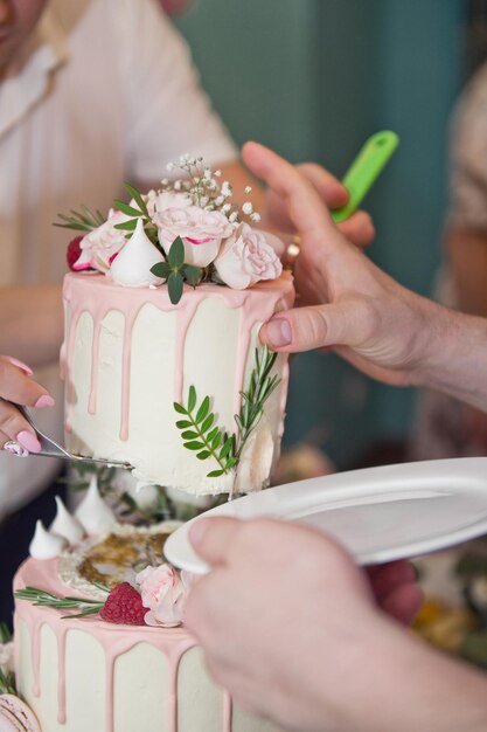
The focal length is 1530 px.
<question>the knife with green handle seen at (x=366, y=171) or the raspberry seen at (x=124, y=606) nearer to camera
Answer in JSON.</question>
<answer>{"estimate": "raspberry"}</answer>
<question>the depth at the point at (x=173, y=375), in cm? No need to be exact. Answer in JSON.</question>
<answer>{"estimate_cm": 80}</answer>
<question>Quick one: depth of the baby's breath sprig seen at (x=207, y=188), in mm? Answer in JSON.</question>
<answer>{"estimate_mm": 834}</answer>
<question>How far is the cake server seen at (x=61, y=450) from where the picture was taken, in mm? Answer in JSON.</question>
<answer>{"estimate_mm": 813}</answer>
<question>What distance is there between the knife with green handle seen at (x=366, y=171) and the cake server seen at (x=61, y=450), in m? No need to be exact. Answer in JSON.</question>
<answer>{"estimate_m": 0.31}</answer>
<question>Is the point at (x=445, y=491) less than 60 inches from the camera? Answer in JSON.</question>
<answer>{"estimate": true}</answer>
